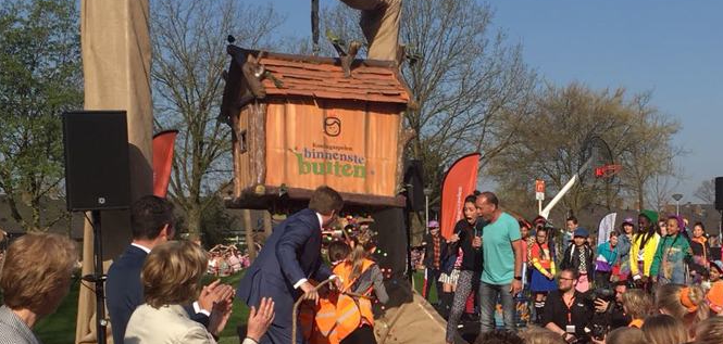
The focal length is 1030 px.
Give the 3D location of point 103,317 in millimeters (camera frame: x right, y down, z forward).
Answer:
(-1791, 1022, 7325)

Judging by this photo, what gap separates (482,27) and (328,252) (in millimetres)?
27912

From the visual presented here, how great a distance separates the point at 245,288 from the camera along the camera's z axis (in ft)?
23.2

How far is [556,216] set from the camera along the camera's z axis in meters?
47.3

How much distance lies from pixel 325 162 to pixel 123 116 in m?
2.62

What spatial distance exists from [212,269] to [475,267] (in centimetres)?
2154

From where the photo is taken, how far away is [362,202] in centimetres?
984

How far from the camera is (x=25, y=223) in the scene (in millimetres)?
41511

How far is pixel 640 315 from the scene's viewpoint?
631 centimetres

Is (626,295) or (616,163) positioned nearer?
(626,295)

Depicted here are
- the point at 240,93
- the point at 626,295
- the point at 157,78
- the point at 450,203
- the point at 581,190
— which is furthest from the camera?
the point at 581,190

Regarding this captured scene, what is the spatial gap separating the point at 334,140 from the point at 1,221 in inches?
2311

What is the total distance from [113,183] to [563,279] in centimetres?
490

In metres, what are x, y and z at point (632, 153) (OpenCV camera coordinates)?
(13.02, -0.91, 48.58)

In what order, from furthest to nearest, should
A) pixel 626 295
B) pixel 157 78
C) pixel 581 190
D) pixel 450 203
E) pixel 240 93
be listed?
pixel 581 190 → pixel 157 78 → pixel 450 203 → pixel 240 93 → pixel 626 295

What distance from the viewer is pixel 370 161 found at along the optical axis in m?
9.91

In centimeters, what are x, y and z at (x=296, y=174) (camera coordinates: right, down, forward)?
(-58, 2, 935)

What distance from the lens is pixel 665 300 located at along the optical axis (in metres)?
6.12

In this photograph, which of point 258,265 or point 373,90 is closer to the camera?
point 258,265

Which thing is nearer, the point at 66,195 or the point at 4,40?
the point at 66,195

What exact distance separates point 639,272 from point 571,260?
147 cm

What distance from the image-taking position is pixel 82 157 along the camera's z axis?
7.29m

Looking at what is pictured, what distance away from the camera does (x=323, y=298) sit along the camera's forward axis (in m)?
7.66
